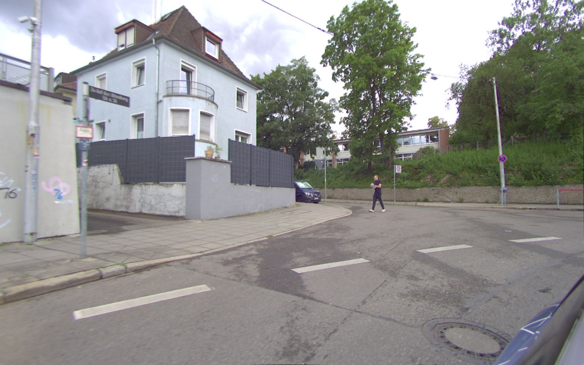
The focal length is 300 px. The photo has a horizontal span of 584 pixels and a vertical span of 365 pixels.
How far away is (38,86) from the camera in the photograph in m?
6.94

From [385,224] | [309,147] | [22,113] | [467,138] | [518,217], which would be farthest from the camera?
[309,147]

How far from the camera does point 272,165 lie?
1553cm

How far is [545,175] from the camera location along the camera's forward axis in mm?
19397

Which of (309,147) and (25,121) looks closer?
(25,121)

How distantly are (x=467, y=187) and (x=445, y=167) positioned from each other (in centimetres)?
279

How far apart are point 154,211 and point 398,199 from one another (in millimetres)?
21201

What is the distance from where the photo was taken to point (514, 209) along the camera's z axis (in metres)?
15.3

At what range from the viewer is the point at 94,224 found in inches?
358

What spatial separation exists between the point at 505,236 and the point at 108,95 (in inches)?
384

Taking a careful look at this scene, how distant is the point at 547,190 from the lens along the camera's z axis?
19.0 m

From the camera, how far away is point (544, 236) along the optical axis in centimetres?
775

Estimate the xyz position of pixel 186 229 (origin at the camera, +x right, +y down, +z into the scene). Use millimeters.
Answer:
(-3031, 1446, 9041)

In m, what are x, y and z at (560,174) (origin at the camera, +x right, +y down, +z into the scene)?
(16.79, -0.28, 18.65)

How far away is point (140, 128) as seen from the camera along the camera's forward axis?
17400mm

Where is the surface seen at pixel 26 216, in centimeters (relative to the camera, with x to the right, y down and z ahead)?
(-577, 79, 666)

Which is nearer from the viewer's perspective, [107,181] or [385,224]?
[385,224]

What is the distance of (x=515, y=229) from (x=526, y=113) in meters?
19.7

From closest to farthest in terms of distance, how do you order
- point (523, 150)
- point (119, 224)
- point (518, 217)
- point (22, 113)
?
point (22, 113) < point (119, 224) < point (518, 217) < point (523, 150)

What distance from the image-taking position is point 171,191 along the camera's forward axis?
39.7 ft

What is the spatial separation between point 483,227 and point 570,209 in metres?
9.57

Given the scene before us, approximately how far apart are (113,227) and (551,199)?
77.7 feet

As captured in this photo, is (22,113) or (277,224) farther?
(277,224)
